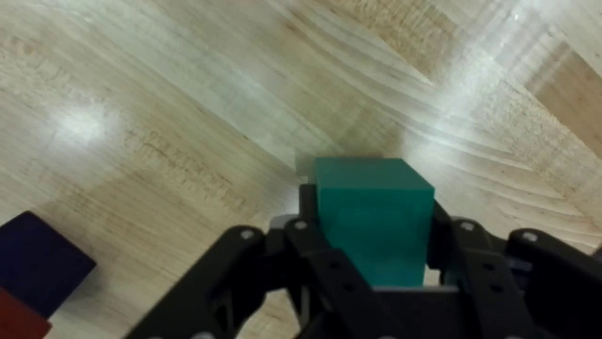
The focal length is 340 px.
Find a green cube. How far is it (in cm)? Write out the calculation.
Pixel: (373, 235)
Edges: (319, 222), (431, 222)
Apparent span = 431 − 319 = 112 px
Actual span ≈ 4.5 cm
Depth = focal length × actual span / apparent span = 340 × 4.5 / 112 = 13.7 cm
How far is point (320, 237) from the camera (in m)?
0.12
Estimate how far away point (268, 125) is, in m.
0.18
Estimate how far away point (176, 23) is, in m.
0.16
